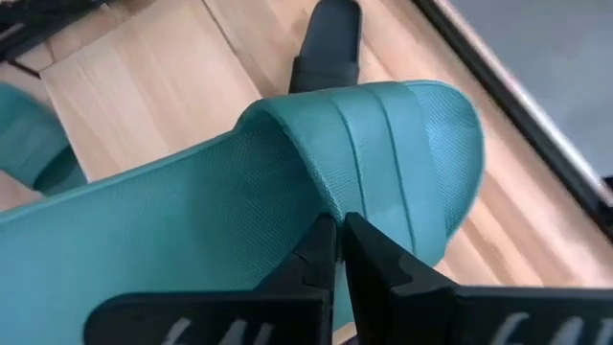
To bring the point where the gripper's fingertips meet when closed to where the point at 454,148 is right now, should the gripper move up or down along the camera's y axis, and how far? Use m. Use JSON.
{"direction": "up", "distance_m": 0.031}

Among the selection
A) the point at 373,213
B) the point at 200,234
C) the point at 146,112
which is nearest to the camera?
the point at 373,213

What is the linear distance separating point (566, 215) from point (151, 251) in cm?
49.3

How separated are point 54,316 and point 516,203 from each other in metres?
0.479

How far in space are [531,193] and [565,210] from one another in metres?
0.048

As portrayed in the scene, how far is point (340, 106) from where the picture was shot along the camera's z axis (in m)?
0.120

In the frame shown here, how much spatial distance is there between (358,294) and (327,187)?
4.0cm

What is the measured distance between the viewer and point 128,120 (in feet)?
1.051

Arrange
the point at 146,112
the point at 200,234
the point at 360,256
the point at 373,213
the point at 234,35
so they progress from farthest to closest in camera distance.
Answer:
1. the point at 234,35
2. the point at 146,112
3. the point at 200,234
4. the point at 373,213
5. the point at 360,256

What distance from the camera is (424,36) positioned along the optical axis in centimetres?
46.4

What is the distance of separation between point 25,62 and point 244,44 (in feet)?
1.234

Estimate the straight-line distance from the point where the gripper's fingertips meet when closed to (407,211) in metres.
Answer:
0.034

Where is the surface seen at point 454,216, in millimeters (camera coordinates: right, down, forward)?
(67, 20, 146)

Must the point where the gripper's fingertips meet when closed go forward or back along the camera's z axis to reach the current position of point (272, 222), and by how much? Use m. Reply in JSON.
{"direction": "forward", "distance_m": 0.032}

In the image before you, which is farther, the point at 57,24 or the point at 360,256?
the point at 57,24

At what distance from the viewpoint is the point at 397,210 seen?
0.125 m

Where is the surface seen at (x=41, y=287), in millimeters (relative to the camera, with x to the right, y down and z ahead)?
(-111, 46, 125)

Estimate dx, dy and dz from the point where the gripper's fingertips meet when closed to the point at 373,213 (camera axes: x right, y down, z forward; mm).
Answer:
(13, -3, 10)

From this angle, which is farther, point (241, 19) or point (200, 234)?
point (241, 19)

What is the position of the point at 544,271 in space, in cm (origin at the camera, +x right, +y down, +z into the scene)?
(30.3, 12.8, 40.1)

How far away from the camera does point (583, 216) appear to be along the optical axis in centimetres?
40.8

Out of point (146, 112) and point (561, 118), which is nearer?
point (146, 112)

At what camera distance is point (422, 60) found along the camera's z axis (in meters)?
0.457

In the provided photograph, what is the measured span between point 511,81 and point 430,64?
116mm

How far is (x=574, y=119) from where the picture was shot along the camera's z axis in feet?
1.387

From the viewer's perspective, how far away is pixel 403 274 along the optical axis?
6.4 cm

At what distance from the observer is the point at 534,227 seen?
409mm
